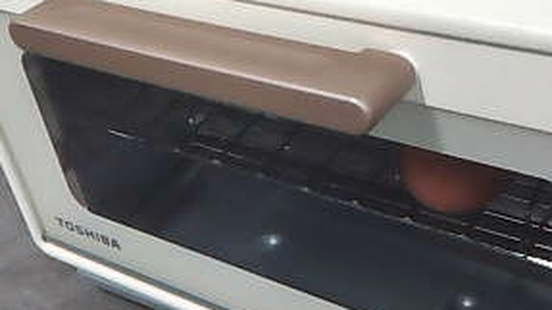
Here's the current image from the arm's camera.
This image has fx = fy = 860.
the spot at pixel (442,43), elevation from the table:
19.4 cm
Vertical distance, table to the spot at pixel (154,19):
18.9 cm
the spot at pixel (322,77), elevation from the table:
19.0 cm
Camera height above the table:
31.8 cm
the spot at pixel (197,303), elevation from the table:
2.9 cm
